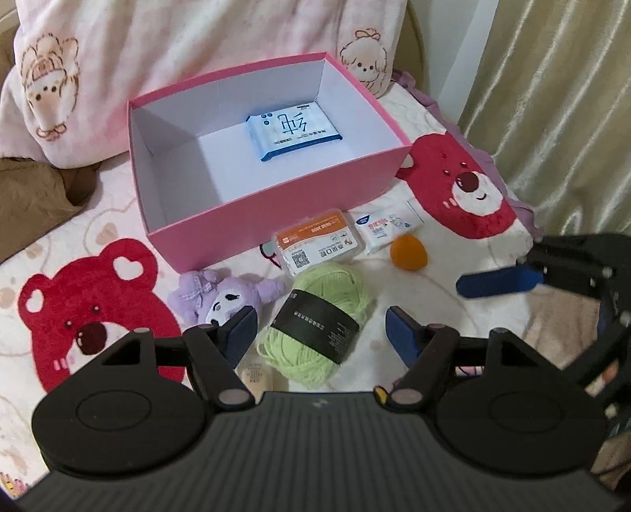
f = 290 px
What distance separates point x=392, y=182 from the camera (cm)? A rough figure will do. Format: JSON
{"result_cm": 40}
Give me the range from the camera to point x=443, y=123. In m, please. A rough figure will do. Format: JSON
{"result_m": 0.47}
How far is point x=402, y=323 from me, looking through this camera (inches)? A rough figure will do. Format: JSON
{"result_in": 5}
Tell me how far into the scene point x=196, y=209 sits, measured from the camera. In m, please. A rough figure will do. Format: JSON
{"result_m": 0.34}
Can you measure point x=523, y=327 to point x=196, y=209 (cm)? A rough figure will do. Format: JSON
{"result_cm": 46}
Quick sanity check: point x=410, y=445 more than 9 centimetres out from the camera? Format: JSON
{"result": false}
